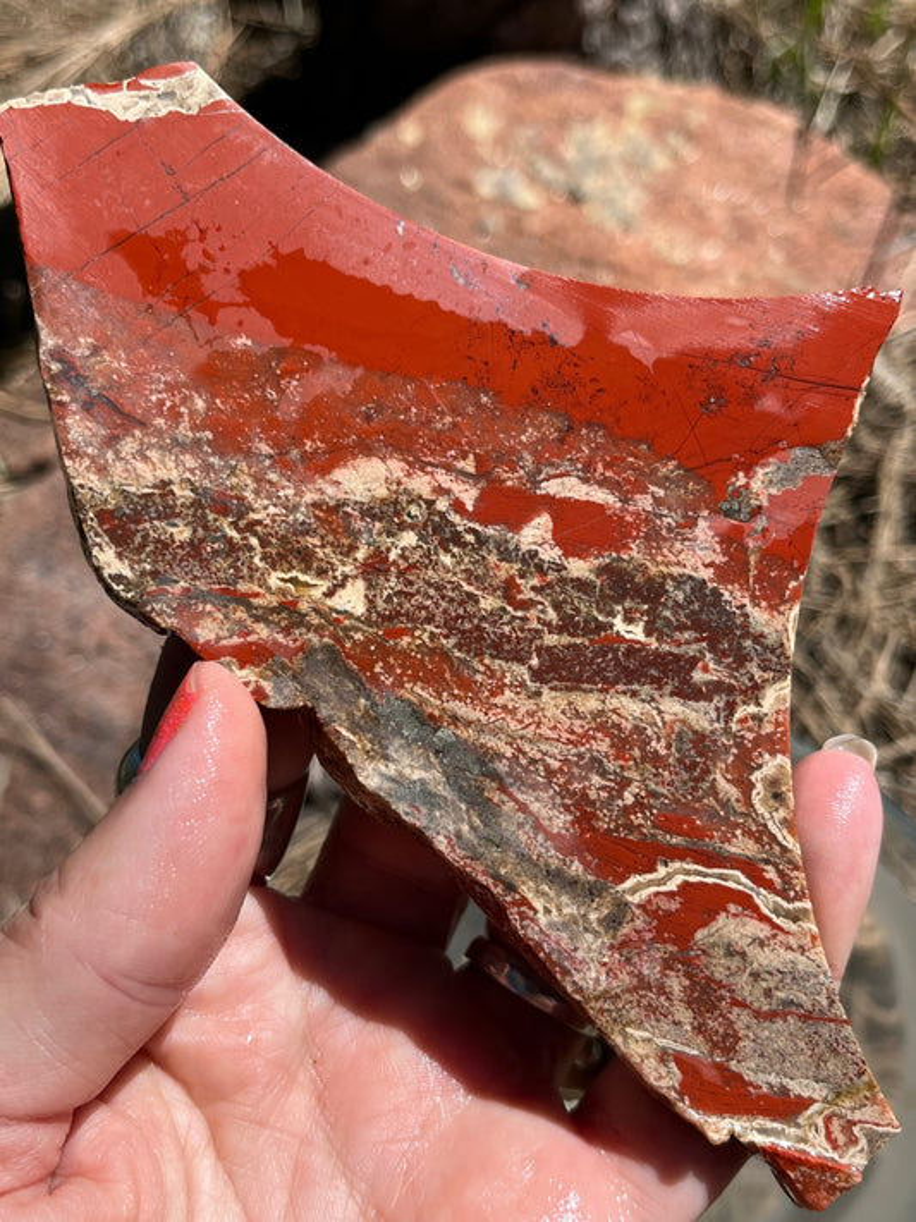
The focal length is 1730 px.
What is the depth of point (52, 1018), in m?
0.300
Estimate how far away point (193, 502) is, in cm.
31.9
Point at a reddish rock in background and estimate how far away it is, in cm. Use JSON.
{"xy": [631, 184], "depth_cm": 55.4}
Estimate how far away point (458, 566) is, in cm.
32.3
